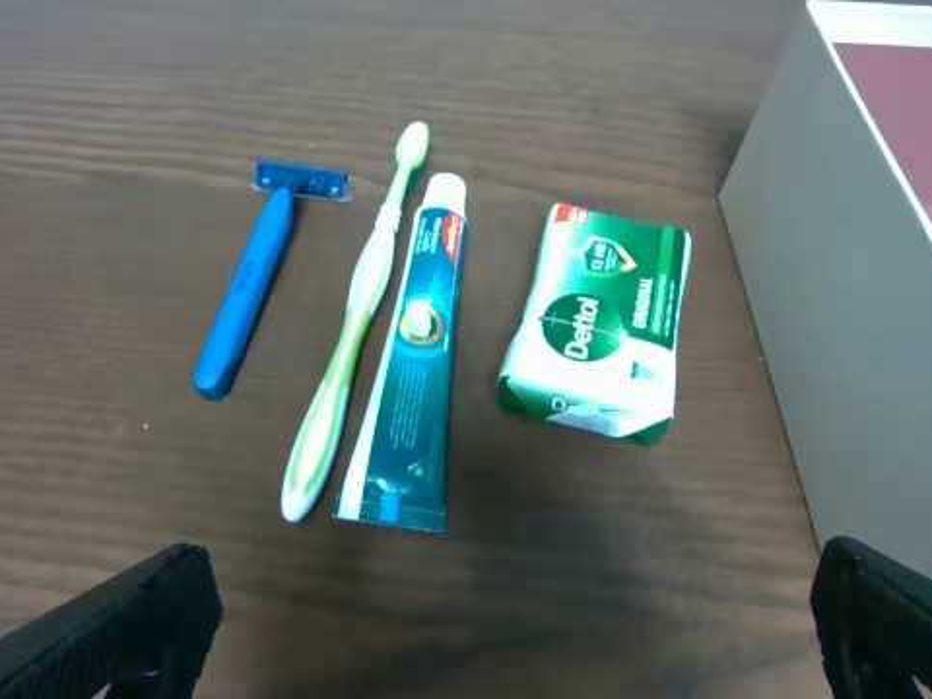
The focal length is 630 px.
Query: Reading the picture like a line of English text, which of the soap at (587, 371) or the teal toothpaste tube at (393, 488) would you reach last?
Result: the soap
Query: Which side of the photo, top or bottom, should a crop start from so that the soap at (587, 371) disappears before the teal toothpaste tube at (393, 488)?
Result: top
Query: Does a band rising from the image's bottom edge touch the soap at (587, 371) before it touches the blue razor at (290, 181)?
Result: yes
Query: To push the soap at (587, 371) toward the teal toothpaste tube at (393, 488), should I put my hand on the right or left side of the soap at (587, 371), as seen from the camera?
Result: right
